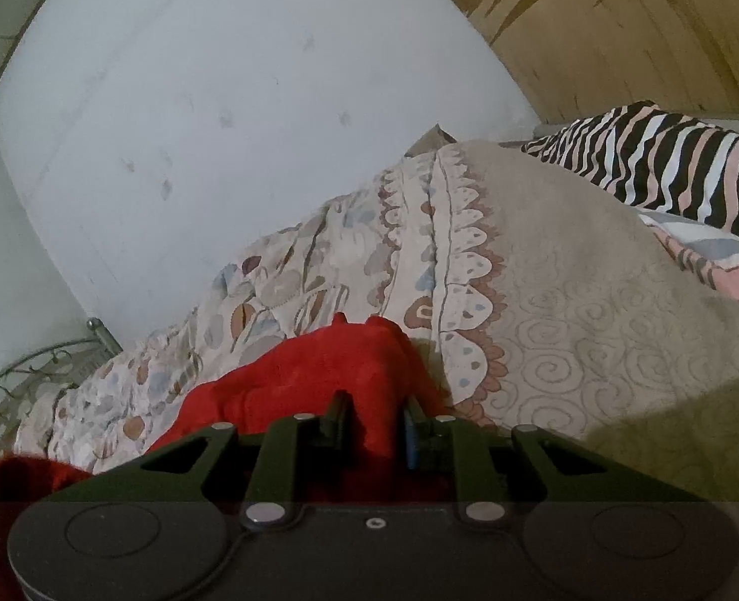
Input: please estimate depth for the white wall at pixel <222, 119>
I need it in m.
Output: ~1.311m
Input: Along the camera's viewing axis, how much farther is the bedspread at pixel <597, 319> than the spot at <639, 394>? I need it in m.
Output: ~0.047m
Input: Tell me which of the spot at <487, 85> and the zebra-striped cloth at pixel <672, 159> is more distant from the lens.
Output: the spot at <487, 85>
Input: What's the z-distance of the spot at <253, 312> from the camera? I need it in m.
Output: ~0.523m
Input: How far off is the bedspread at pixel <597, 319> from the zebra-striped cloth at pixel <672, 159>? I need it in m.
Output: ~0.239m
